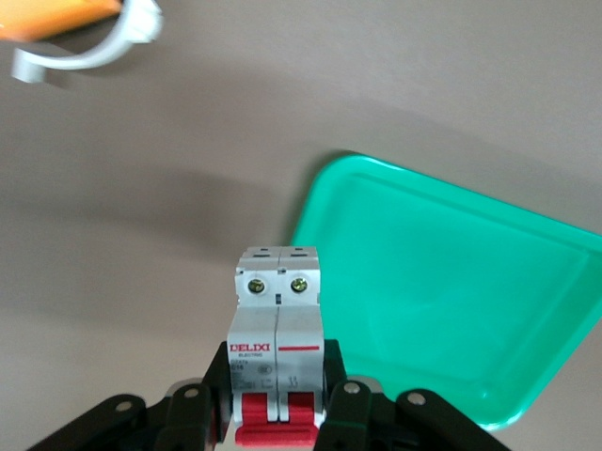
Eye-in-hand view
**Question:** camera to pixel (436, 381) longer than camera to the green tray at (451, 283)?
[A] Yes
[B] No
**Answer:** A

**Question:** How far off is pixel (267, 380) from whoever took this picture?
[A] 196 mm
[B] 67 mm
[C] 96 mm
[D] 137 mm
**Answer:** D

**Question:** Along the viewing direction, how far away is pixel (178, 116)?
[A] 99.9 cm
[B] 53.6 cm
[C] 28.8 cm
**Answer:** C

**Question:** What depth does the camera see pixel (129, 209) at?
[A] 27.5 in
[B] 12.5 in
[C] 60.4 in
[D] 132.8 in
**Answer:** B

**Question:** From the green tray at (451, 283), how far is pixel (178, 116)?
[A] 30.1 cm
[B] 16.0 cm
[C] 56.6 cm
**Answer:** A

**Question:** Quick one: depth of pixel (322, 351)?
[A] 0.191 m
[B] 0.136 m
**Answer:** B

